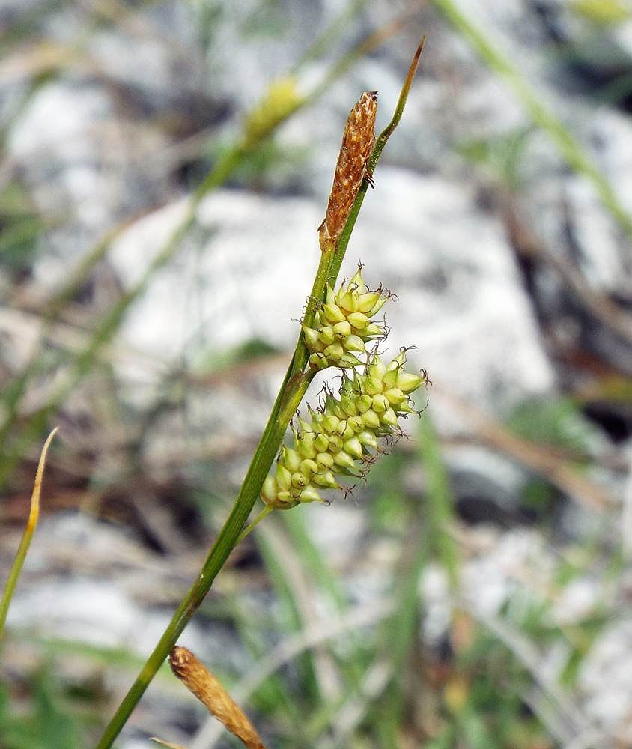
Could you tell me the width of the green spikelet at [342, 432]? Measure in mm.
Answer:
~6 millimetres
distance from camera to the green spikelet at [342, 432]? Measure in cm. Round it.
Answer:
~8 centimetres
